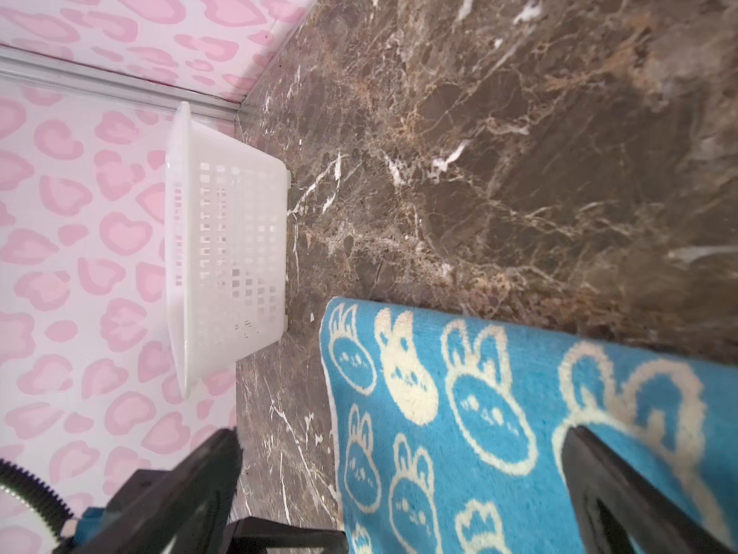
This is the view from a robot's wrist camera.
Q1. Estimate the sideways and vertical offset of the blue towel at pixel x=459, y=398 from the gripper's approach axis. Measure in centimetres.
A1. Right 3.2 centimetres, down 4.9 centimetres.

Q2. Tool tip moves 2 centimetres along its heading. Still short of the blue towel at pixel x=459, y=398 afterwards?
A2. Yes.

